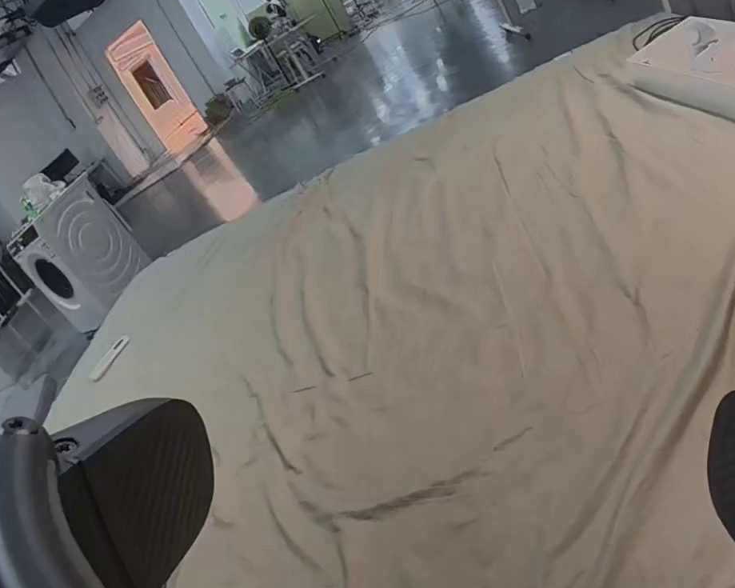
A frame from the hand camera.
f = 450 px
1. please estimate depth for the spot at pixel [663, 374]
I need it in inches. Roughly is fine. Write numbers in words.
fifteen inches
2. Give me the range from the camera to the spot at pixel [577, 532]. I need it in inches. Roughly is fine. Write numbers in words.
thirteen inches
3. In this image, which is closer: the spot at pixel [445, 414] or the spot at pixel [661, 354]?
the spot at pixel [661, 354]
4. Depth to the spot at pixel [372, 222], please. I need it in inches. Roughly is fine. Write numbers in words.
thirty-five inches
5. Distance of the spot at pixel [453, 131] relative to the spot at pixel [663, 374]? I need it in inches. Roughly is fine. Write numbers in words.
thirty-one inches
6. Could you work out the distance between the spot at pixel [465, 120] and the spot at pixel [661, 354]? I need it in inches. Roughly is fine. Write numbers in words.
thirty-one inches
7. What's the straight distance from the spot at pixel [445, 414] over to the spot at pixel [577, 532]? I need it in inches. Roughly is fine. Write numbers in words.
eight inches
